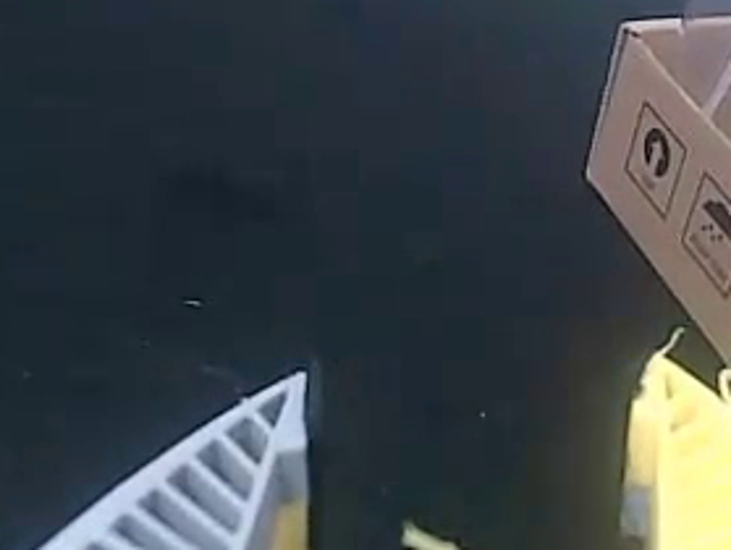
> Next: the spot at <210, 161> or the spot at <302, 323>, which is closer to the camera?
the spot at <302, 323>
> Not the pixel distance, the real one: how far is the spot at <210, 161> from the spot at <203, 399>? Give it in meters.
0.088 meters
> Depth reading at the spot at <496, 299>? Give it in meters.
0.305 meters
> From this vantage point, how far off is the spot at <203, 399>? Give it in meters.
0.271 meters
> Ranking the spot at <244, 475> and the spot at <378, 27> by distance from the camera, which comes out farther?
the spot at <378, 27>
> What depth would a depth sensor at the camera report for the spot at <22, 276>? Give it in meters.
0.294 meters
